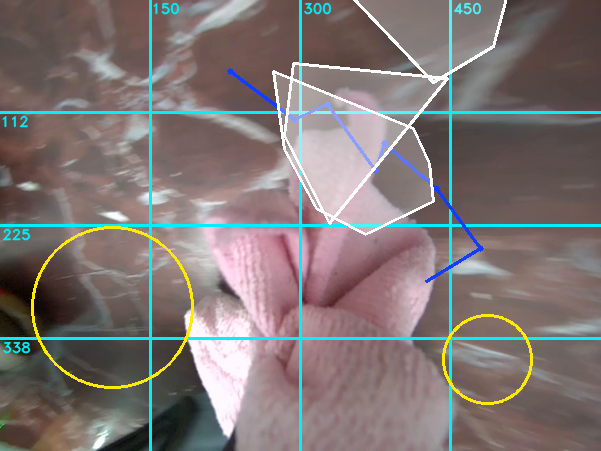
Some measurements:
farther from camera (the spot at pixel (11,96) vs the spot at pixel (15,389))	the spot at pixel (15,389)
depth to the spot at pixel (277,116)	10.4 centimeters
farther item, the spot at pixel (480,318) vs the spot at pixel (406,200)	the spot at pixel (480,318)
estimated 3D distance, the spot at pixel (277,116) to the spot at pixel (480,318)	13.5 centimeters
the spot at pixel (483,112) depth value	9.7 centimeters
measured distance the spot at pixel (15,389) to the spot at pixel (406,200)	35.4 centimeters
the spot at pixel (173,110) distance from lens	10.8 centimeters
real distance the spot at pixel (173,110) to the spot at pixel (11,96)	8.3 centimeters
